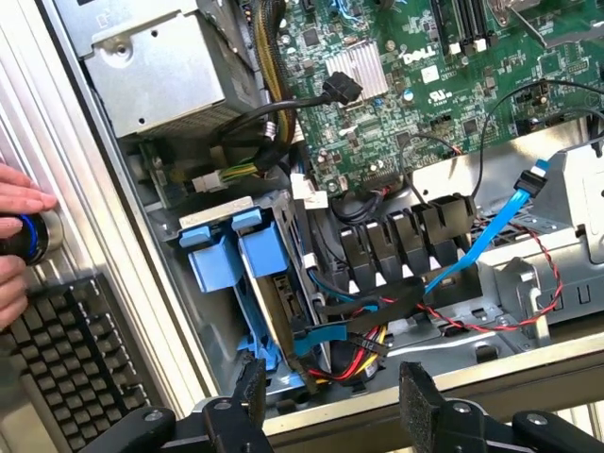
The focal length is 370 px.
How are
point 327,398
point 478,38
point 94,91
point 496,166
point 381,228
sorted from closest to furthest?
point 94,91 → point 327,398 → point 381,228 → point 478,38 → point 496,166

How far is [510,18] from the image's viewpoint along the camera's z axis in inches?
11.98

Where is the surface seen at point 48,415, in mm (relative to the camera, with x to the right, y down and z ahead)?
(-274, 200, 398)

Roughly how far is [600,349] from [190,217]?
0.798 ft

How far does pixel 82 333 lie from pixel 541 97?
480mm

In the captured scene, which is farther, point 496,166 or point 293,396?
point 496,166

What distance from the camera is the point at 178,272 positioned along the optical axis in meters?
0.222

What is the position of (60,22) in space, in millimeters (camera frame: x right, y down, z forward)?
(-119, -103, 182)

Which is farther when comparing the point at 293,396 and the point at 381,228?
the point at 381,228

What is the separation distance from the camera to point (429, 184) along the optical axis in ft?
1.160

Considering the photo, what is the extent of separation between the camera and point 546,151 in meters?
0.339

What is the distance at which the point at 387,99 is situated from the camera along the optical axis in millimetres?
323

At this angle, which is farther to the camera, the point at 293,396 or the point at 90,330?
the point at 90,330

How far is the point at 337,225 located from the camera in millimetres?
359

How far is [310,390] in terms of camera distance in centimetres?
23.1

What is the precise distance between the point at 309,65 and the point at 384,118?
8.0 centimetres

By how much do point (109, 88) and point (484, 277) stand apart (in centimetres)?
27.1

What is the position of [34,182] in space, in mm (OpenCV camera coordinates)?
(-274, -50, 378)

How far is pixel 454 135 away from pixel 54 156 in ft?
1.276

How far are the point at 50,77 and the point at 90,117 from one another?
0.233 metres

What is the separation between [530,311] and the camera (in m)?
0.215

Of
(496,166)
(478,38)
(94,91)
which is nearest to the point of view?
(94,91)

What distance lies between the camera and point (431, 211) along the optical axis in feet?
0.880
